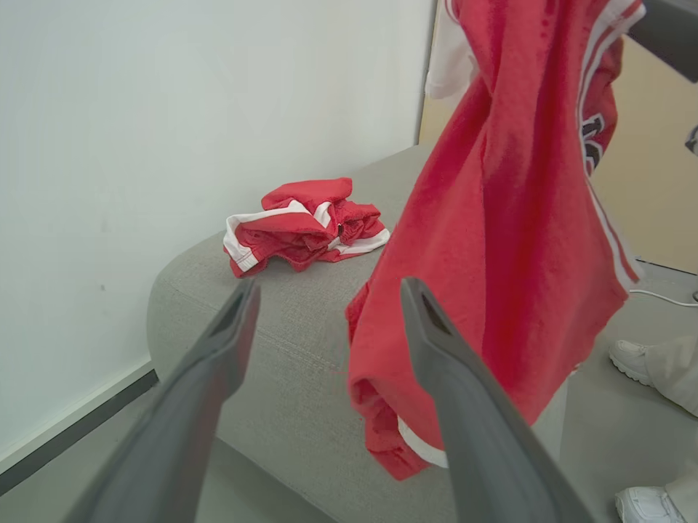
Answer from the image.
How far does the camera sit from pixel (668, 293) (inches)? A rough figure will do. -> Close to 48 inches.
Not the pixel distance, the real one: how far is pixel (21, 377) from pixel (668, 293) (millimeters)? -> Estimated: 1771 millimeters.
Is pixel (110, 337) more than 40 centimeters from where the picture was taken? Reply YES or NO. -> YES
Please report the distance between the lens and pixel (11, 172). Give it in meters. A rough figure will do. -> It's 0.41 meters away.
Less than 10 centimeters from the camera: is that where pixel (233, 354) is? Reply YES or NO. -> YES
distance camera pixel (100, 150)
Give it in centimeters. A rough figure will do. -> It's roughly 49 centimeters from the lens.
